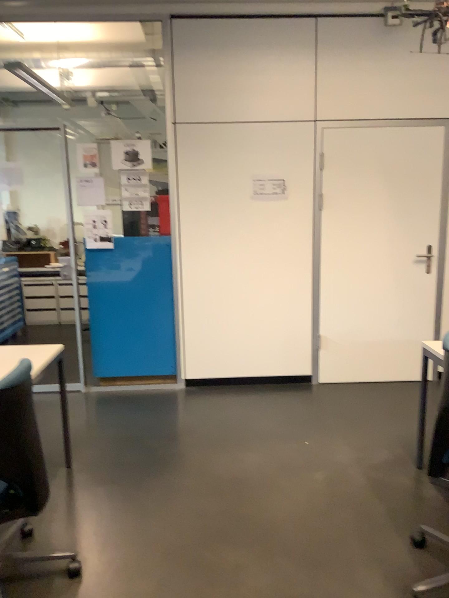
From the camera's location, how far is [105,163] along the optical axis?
12.4 feet

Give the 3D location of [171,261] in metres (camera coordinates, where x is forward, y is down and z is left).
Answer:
(3.99, -0.29, 0.44)

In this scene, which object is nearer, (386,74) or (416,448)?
(416,448)

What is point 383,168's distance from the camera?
152 inches

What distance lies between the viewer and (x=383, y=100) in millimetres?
3754

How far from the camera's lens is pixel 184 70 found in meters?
3.66

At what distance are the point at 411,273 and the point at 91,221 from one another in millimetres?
2581

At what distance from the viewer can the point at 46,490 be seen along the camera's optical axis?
1.92 meters

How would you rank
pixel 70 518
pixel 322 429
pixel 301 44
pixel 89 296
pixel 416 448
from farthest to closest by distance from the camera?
pixel 89 296
pixel 301 44
pixel 322 429
pixel 416 448
pixel 70 518

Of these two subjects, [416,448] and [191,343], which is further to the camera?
[191,343]

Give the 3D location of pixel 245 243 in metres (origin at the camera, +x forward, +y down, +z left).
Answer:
(3.92, -0.43, -0.16)

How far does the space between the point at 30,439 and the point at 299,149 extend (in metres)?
2.88

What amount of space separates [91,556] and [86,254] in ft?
7.72

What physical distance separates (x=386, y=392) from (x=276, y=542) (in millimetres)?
2026

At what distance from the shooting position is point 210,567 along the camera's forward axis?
2.05m

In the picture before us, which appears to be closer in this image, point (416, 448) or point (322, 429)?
point (416, 448)

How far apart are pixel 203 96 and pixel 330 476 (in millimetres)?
2764

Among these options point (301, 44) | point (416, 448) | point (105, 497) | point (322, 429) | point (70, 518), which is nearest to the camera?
point (70, 518)

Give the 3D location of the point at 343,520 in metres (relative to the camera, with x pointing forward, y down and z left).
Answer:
(2.33, 1.05, -0.55)

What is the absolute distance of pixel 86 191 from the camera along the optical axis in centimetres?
380

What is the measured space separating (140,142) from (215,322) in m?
1.52

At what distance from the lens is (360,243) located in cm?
396

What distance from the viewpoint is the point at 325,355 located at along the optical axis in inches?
162
